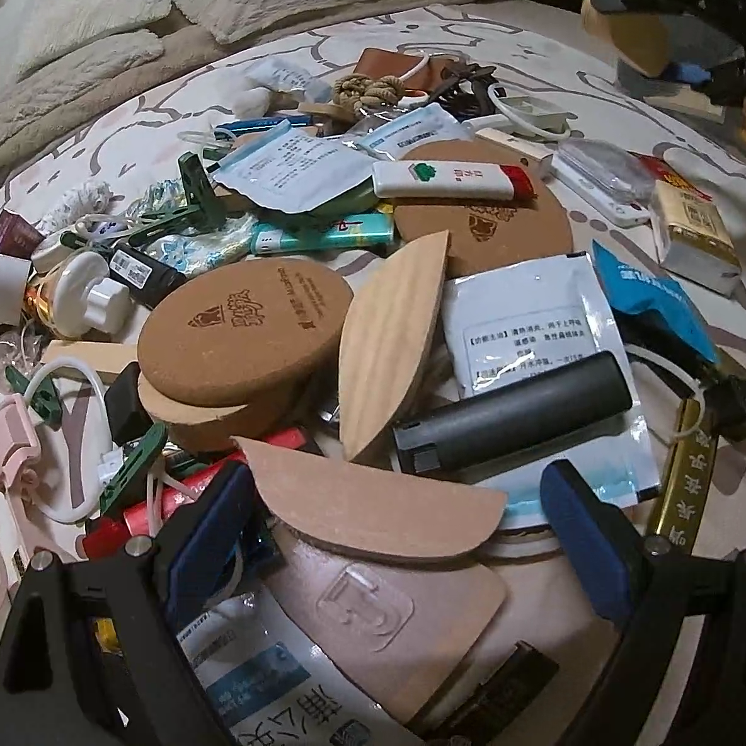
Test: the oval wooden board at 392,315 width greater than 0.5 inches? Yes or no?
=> Yes.
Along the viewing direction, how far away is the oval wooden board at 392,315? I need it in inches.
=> ~5.4 inches.
